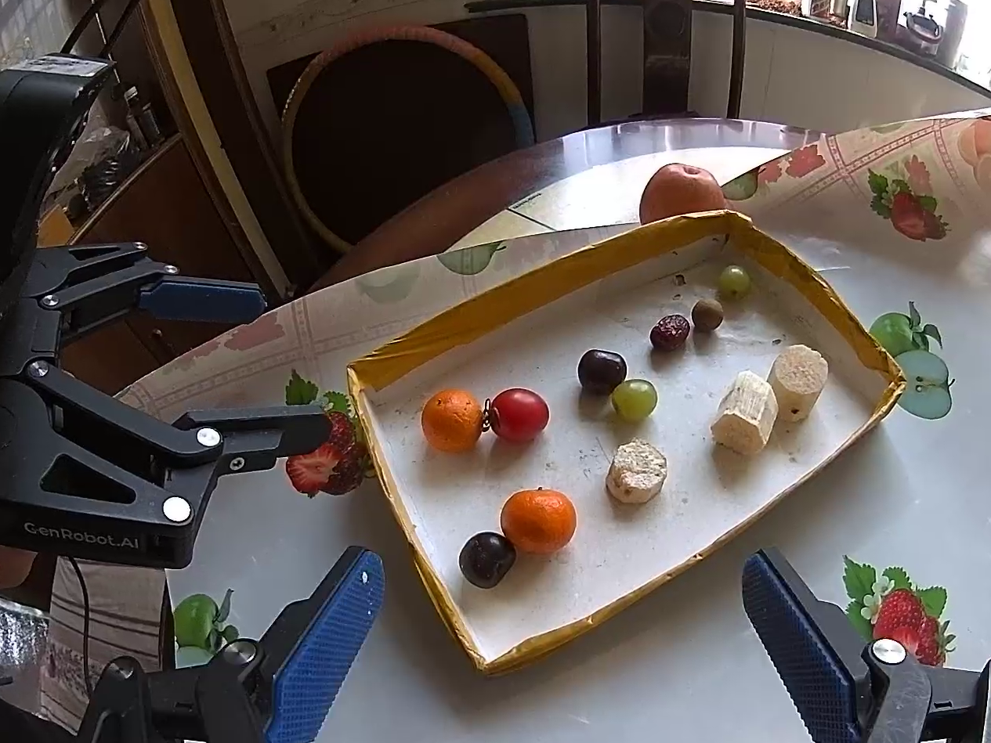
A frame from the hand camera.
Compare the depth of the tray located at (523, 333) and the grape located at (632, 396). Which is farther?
tray
